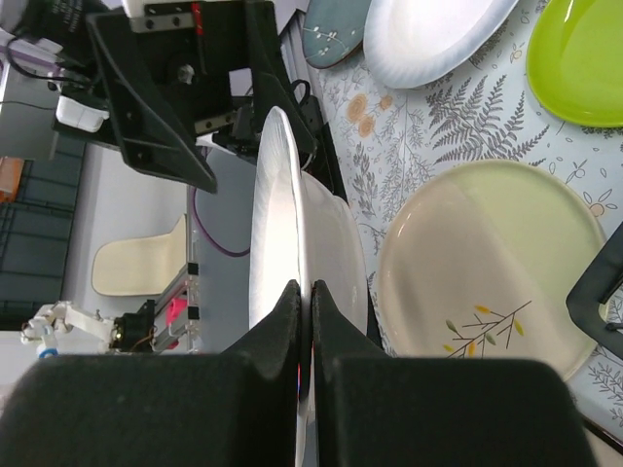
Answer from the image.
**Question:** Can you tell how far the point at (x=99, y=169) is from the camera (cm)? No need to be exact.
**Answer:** 241 cm.

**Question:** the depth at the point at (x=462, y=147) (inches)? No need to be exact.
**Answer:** 15 in.

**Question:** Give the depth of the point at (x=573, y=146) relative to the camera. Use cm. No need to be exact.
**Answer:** 29 cm.

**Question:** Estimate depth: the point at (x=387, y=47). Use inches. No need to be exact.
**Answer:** 17 in.

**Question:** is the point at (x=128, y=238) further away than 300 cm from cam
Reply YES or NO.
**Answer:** NO.

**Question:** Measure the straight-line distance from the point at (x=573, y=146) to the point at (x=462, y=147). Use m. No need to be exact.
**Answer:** 0.10 m.

